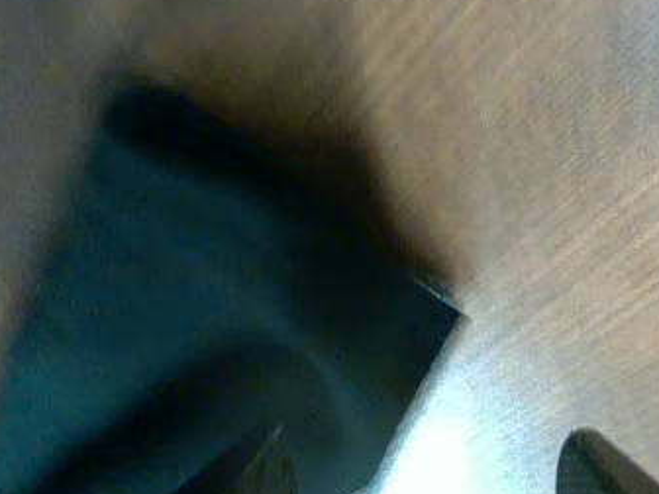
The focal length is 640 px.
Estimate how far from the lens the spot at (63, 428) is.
Around 0.18 metres.
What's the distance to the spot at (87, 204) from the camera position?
0.13 metres.
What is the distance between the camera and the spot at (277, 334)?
About 0.14 metres.
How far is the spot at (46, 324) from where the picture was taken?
About 0.15 metres from the camera.
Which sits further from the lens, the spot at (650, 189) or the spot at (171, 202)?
The spot at (171, 202) is more distant.
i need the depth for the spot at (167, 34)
The camera is 0.10 metres from the spot at (167, 34).
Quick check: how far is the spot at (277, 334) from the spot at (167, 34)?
Looks like 0.06 metres.
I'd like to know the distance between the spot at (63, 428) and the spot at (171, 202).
Close to 0.08 metres.
